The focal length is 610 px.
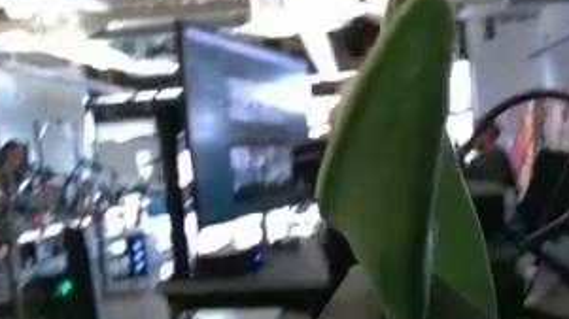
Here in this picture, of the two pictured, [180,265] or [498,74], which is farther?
[498,74]

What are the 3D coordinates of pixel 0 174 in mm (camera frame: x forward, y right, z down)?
(4534, -2001, 116)

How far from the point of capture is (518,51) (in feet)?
17.008

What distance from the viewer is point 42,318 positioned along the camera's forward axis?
14.747 feet

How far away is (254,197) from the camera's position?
145.2cm

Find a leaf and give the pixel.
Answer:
[392, 172]

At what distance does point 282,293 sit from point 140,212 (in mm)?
4273

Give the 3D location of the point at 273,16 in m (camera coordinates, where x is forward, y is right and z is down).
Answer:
(5.057, -0.077, -1.153)

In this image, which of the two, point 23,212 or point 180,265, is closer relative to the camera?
point 180,265

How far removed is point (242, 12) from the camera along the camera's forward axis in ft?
16.590

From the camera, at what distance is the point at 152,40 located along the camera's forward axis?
5.455 m

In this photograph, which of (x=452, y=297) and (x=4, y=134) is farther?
(x=4, y=134)

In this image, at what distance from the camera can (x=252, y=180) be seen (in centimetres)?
145.0

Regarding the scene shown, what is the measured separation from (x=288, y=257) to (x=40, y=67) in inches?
173.84

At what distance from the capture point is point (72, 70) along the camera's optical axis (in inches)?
212.05

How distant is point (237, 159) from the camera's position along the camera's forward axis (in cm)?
139.3

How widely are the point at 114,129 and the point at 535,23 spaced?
3.695 meters
